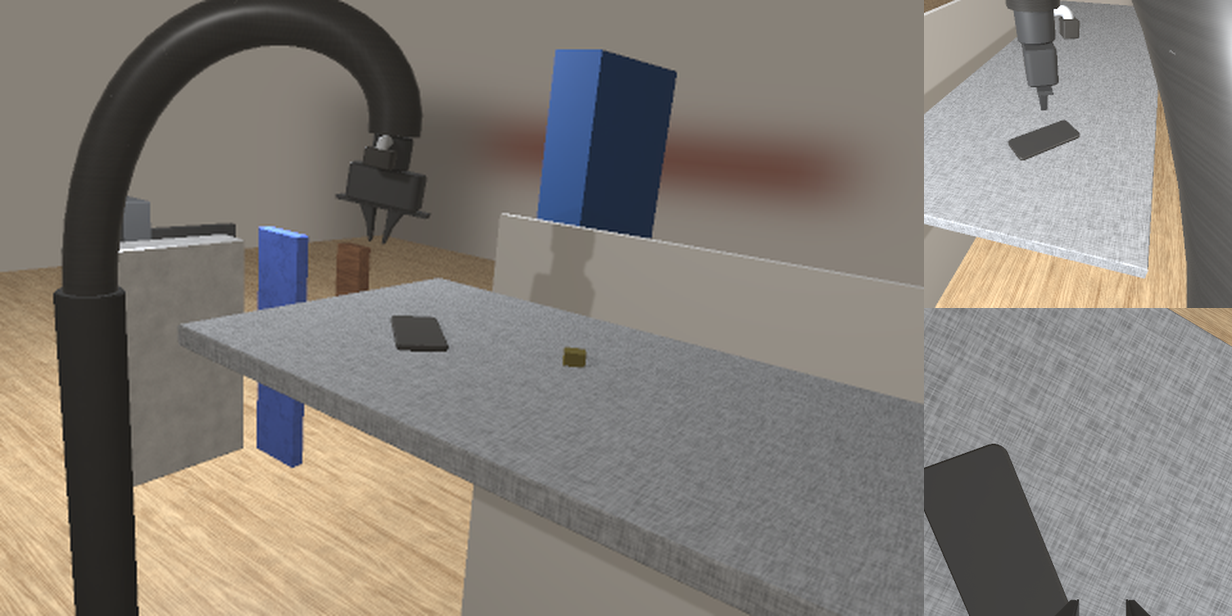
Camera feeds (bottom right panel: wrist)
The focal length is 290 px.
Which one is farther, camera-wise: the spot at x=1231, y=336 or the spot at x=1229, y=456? spot at x=1231, y=336
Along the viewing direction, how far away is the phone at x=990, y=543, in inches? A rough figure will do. 8
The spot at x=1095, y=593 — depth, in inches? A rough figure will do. 9
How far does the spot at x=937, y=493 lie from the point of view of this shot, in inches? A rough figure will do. 8
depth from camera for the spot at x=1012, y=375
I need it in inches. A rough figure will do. 9
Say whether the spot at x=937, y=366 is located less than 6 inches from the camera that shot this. No.
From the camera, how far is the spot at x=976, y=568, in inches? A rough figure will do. 8
